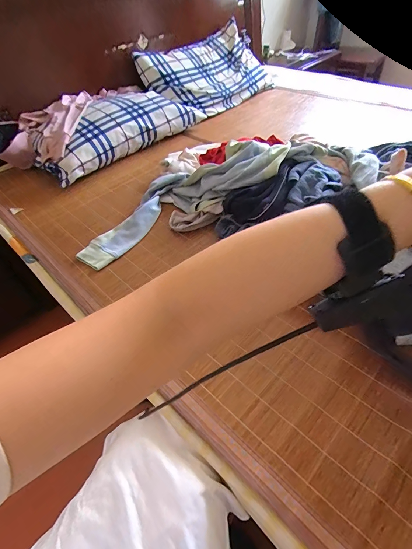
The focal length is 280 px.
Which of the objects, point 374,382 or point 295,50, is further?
point 295,50

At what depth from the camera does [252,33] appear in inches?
63.87

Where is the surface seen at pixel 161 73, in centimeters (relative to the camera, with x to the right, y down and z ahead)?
(-19.3, -87.0, 122.6)

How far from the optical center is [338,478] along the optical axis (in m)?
0.387

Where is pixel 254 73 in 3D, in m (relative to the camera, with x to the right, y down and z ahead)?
(0.239, -0.991, 1.391)

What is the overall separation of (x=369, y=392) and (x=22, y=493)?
1.824ft

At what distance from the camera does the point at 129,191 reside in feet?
3.052

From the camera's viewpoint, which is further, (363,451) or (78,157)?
(78,157)

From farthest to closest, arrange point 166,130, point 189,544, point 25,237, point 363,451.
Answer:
point 166,130 → point 25,237 → point 363,451 → point 189,544

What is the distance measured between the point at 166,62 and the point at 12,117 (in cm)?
67.8

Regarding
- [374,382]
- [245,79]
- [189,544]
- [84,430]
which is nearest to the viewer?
[84,430]

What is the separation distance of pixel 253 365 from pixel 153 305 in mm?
362

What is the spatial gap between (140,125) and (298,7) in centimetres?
173.8

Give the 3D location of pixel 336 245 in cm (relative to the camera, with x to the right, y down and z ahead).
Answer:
(8.6, -1.9, 18.6)

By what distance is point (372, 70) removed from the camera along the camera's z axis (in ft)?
6.634

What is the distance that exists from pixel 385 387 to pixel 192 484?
13.31 inches

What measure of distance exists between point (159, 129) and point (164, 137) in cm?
4.3

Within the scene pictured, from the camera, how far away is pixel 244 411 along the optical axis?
0.452 meters

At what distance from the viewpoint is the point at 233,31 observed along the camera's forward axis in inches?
55.28

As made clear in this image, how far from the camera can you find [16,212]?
0.854 m

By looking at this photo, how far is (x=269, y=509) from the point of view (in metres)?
0.374

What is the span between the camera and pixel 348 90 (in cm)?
142.1

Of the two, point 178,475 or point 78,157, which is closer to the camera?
point 178,475
